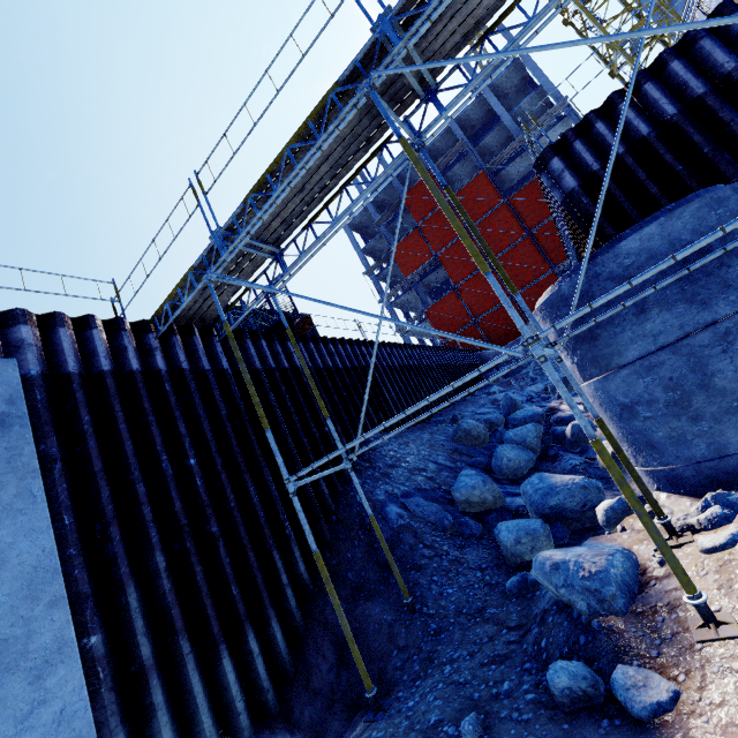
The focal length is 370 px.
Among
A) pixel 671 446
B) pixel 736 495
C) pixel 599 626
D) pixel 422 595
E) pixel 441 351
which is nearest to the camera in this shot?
pixel 599 626

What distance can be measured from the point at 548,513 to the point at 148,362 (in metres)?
8.20

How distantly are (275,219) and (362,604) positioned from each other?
7.51 metres

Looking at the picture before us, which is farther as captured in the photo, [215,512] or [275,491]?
[275,491]

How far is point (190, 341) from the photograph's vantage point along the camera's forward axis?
850 centimetres

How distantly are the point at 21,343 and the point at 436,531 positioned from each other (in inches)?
328

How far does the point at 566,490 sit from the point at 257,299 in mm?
7168

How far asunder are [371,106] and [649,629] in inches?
290

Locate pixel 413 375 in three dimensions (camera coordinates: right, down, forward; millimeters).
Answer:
(2006, 287, 16672)

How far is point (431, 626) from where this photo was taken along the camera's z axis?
19.0 ft

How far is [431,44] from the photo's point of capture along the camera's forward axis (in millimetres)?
5262

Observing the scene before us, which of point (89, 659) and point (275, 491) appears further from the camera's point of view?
point (275, 491)

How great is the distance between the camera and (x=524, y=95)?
130ft

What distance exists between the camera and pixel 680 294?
4734 millimetres

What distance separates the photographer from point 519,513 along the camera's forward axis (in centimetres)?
786

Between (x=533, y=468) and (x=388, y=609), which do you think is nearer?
(x=388, y=609)

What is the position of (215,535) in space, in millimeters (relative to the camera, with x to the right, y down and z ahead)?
(-2759, 2986, 6613)

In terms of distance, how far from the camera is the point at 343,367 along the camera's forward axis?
12898 millimetres

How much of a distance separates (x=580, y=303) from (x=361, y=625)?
661 cm

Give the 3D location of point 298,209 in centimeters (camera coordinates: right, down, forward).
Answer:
(-134, -302, 699)

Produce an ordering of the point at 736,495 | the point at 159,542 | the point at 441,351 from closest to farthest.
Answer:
the point at 736,495 → the point at 159,542 → the point at 441,351

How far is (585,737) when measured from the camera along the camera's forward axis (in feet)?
9.77

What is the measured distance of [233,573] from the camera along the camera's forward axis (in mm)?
6531
